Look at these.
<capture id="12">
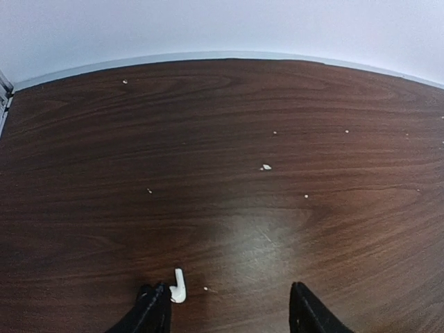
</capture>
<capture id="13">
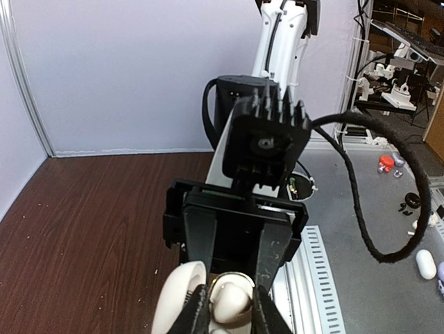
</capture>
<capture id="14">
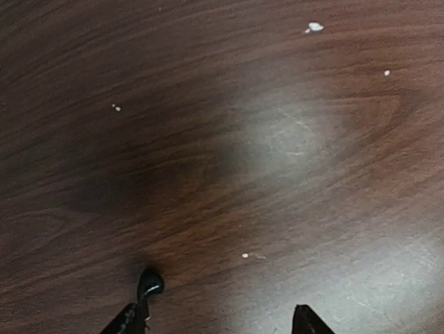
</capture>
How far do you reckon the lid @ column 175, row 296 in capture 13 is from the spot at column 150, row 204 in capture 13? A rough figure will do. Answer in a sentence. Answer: The 3D distance between the lid @ column 175, row 296 in capture 13 and the spot at column 150, row 204 in capture 13 comes to 452 mm.
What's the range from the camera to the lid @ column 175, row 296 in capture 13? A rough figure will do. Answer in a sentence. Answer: The z-distance from the camera to the lid @ column 175, row 296 in capture 13 is 82 mm.
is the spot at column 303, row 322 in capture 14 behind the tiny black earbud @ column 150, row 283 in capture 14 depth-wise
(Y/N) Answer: N
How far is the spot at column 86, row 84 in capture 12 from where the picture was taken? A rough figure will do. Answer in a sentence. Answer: In camera coordinates, the spot at column 86, row 84 in capture 12 has a depth of 270 mm.
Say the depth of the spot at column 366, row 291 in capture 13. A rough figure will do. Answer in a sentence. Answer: Relative to the camera, the spot at column 366, row 291 in capture 13 sits at a depth of 328 mm.
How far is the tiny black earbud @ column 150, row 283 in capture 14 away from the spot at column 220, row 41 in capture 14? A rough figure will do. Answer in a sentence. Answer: Measured in 3D, the distance from the tiny black earbud @ column 150, row 283 in capture 14 to the spot at column 220, row 41 in capture 14 is 139 mm.
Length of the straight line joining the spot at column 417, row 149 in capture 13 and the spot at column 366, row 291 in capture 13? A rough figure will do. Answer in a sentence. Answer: Between the spot at column 417, row 149 in capture 13 and the spot at column 366, row 291 in capture 13, the distance is 2669 mm.
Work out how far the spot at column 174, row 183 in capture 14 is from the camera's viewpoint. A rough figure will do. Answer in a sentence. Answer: Along the camera's viewing axis, the spot at column 174, row 183 in capture 14 is 158 mm out.
